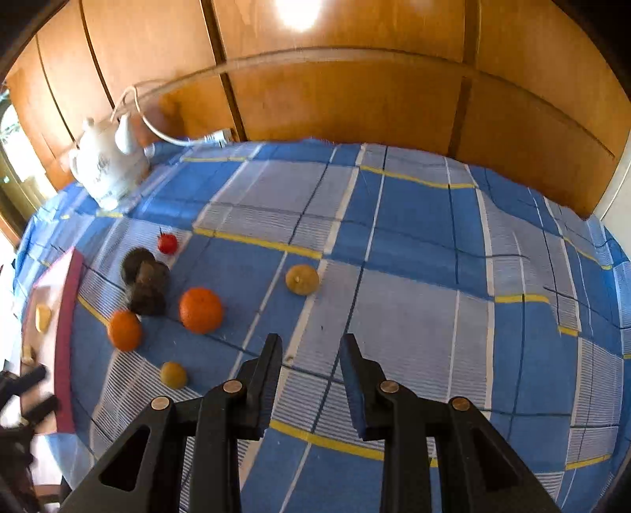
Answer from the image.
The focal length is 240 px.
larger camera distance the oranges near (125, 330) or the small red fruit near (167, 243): small red fruit
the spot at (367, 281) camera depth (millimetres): 213
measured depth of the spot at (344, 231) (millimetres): 245
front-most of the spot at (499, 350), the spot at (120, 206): spot at (499, 350)
